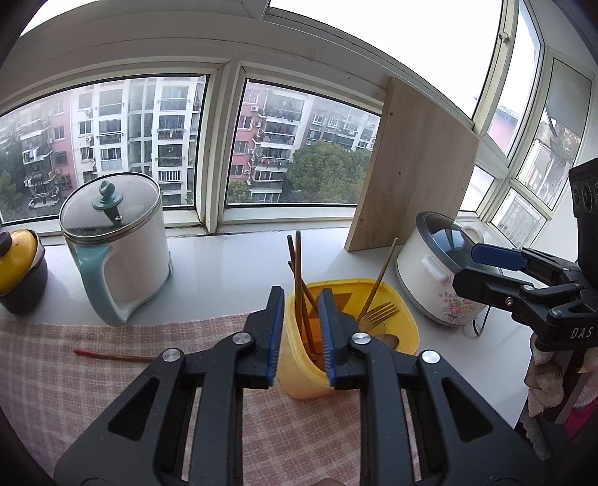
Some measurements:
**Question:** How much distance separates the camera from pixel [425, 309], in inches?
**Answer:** 16.0 inches.

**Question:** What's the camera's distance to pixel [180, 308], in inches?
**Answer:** 12.3 inches.

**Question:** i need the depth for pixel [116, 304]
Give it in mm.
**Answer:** 218 millimeters.

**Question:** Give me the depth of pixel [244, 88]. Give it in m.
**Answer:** 0.348 meters.

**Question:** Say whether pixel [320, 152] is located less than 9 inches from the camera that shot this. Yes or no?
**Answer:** No.

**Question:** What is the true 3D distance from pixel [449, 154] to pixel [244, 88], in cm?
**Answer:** 57.5 centimeters.

